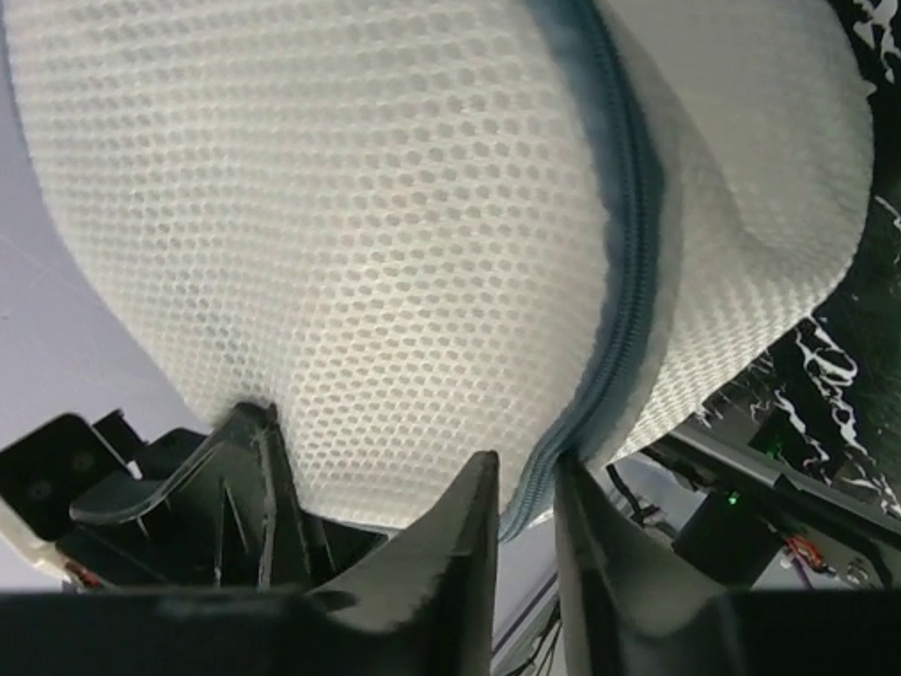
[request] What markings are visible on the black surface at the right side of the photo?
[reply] The black surface has irregular white streaks resembling marble veins.
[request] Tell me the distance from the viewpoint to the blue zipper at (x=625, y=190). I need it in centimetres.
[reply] 12.1 cm
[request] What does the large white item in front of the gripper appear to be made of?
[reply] Mesh fabric
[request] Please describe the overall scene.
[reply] A large white fabric item with a blue zipper fills most of the view, and the black fingers of a gripper are at its lower edge. Another black mechanical part is at the lower left, and a black surface with white markings is on the right. Some wires and a small green light are visible at the lower right.
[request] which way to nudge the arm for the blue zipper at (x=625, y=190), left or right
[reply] Right
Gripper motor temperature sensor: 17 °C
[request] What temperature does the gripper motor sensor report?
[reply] 17 °C
